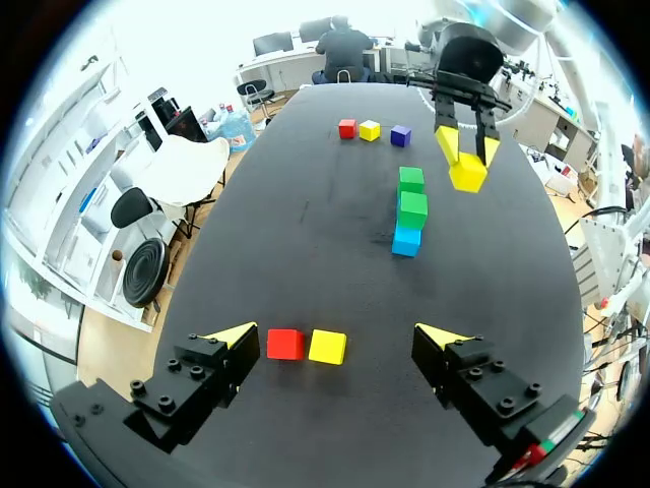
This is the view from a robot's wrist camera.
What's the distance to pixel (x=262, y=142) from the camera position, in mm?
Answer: 437 mm
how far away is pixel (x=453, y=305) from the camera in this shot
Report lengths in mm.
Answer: 219 mm
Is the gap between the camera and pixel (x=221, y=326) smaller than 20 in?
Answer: yes
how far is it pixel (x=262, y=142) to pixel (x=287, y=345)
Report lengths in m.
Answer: 0.438 m
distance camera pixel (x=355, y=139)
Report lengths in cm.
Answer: 39.4 cm
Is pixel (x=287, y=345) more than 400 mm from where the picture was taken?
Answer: no
